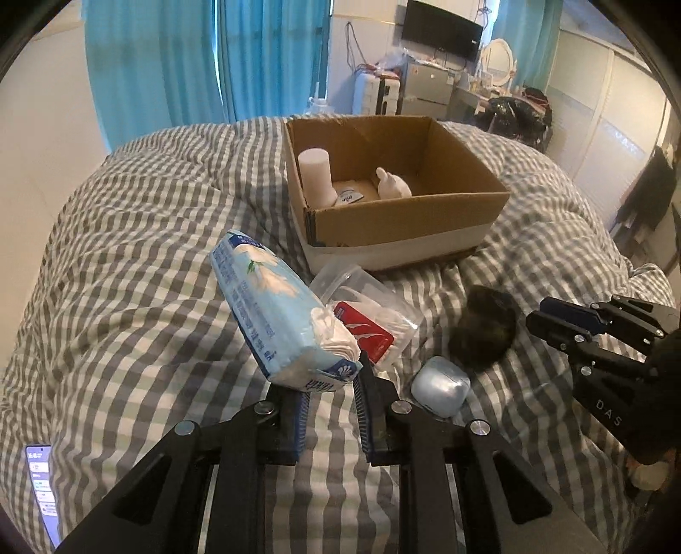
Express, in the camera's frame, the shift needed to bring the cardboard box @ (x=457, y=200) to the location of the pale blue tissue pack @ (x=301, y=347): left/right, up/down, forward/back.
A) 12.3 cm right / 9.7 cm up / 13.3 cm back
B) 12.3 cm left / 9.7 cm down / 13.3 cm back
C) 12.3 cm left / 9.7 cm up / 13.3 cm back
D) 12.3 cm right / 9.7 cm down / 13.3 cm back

B)

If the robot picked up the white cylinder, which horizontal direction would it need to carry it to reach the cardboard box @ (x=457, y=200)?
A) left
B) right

B)

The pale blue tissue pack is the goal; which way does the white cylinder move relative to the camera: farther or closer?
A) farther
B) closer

B)

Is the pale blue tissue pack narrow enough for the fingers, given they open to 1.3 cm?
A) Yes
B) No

B)

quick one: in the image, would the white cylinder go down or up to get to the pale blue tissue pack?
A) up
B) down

B)

